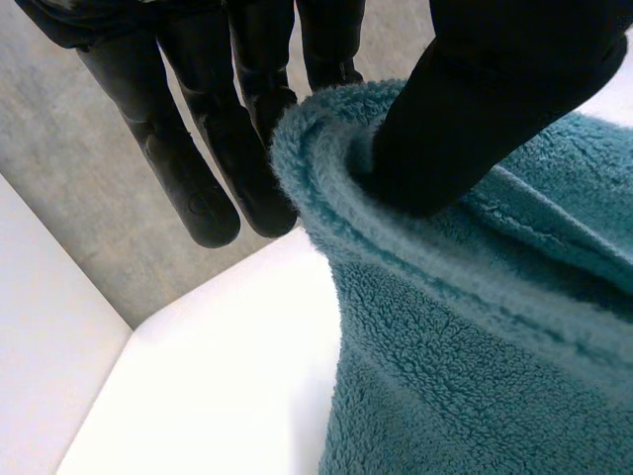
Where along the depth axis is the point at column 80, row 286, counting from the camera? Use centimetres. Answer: 59.1 centimetres
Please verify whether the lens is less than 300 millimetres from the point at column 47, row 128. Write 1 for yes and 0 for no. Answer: 0
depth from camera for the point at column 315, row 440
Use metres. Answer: 0.244 metres
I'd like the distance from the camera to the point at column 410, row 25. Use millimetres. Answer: 622 millimetres
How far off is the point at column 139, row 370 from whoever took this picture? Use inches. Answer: 19.2 inches
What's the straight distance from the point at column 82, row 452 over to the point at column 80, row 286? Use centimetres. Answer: 28.5 centimetres
